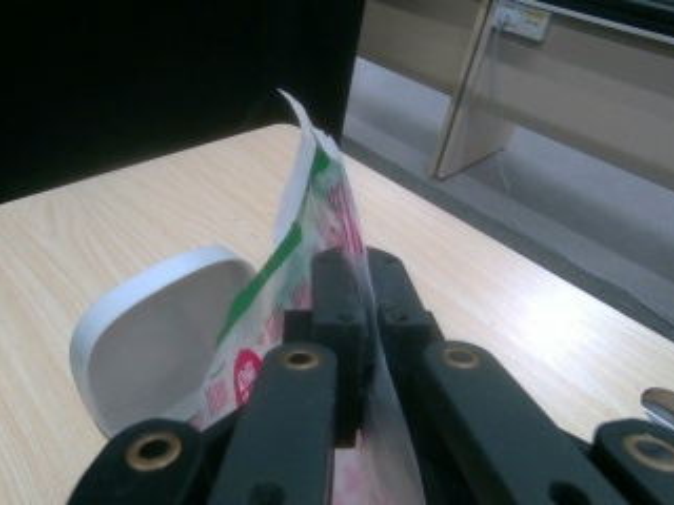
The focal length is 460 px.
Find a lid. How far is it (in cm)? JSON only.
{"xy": [144, 341], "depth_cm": 15.7}
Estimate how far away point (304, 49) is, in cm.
115.8
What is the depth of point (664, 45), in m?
1.231
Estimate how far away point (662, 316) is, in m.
1.446
